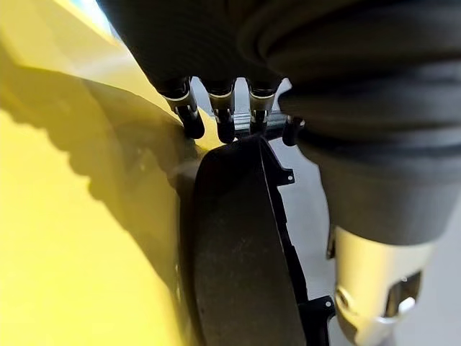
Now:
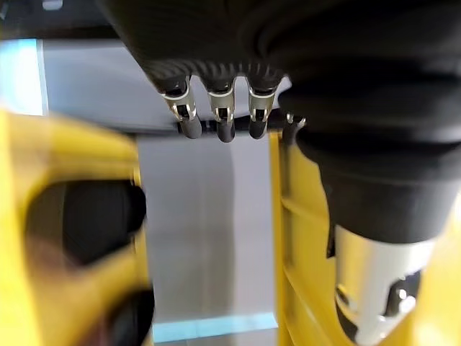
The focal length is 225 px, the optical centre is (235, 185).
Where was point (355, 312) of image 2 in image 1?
on the gripper
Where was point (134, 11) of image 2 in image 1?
on the gripper
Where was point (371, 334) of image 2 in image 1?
on the gripper
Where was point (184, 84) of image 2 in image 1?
on the gripper
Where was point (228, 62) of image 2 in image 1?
on the gripper
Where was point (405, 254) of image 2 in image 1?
on the gripper
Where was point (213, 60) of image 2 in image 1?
on the gripper
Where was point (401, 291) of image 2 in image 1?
on the gripper
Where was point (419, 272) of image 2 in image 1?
on the gripper
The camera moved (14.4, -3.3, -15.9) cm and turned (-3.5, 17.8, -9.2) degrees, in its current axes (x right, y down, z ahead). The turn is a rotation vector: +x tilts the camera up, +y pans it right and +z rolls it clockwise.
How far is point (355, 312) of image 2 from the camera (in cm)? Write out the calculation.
In image 1: it moves with the camera, so can't triangulate
Depth ≈ 8.4 cm
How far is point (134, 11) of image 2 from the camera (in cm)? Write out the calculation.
In image 1: it moves with the camera, so can't triangulate
Depth ≈ 6.3 cm
